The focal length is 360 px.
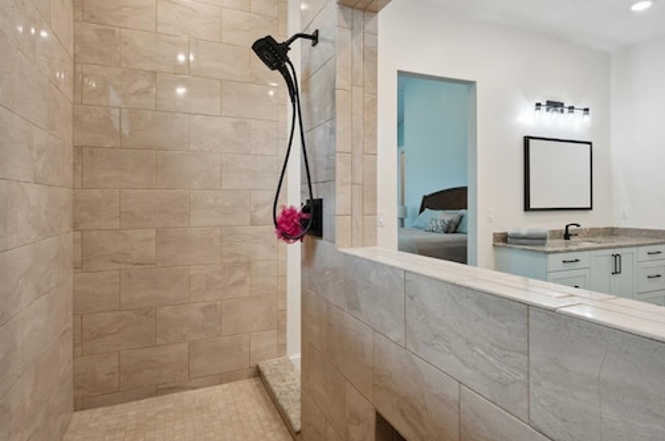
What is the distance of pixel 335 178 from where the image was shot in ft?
4.99

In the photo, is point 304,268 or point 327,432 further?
point 304,268

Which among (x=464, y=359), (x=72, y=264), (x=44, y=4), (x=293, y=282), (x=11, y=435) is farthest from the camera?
(x=293, y=282)

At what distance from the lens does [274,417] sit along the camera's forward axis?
2.28 m

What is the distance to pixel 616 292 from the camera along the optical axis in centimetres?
331

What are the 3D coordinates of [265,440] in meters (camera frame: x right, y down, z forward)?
(-0.38, 1.24, 2.08)

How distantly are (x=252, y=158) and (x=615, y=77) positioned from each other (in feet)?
13.5

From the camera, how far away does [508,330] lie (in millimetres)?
740

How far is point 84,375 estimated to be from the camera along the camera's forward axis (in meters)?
2.36

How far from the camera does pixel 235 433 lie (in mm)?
2139

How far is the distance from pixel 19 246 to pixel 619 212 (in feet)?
16.8

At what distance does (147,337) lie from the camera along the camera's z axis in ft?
8.18

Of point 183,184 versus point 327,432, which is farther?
point 183,184

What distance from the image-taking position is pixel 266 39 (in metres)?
1.64

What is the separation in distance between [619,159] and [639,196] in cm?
45

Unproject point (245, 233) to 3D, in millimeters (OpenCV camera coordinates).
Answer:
(-654, 96, 2716)

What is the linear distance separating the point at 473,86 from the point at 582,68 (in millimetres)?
1502

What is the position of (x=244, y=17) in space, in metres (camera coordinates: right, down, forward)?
(-0.65, -1.51, 2.63)

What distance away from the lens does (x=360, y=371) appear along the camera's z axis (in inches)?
52.6

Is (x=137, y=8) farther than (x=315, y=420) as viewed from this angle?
Yes

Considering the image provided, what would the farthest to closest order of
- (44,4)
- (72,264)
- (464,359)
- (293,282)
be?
(293,282) > (72,264) > (44,4) > (464,359)

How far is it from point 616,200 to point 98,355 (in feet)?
16.7

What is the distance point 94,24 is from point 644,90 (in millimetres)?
5023
